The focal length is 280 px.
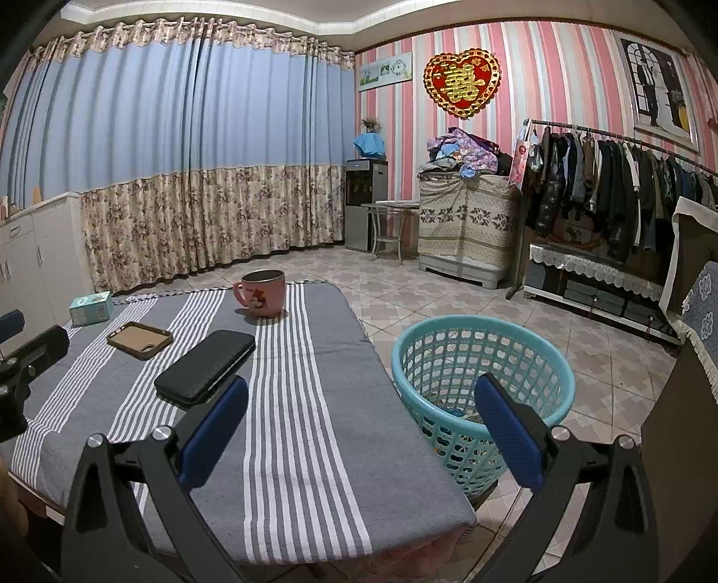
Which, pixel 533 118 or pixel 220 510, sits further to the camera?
pixel 533 118

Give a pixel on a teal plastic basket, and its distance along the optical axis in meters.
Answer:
(460, 428), 0.229 meters

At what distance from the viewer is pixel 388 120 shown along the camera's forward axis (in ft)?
8.712

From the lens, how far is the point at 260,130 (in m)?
2.235

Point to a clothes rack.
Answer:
(628, 179)

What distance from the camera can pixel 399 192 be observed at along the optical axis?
287.3cm

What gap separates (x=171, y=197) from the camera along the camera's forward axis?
6.082 feet

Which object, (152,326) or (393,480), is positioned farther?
(152,326)

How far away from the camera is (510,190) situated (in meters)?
1.670

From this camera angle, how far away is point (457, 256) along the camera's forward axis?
6.883 ft

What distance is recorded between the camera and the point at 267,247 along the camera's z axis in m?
2.748

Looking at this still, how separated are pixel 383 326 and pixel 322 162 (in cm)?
221.2

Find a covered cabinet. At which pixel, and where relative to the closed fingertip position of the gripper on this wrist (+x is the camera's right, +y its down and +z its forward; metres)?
[466,224], offset (0.811, -0.571, 1.831)

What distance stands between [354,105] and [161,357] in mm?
3519

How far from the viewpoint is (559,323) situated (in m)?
1.432

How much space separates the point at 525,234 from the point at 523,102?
1218 millimetres

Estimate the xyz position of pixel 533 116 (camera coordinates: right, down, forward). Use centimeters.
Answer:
(147.2, -151.8, 164.5)

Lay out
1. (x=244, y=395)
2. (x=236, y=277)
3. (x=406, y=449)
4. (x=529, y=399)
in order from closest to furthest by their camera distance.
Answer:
(x=244, y=395) < (x=406, y=449) < (x=529, y=399) < (x=236, y=277)

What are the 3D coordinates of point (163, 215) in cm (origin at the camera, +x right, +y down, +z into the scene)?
(-168.8, -67.1, 185.7)

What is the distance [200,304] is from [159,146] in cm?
216.7
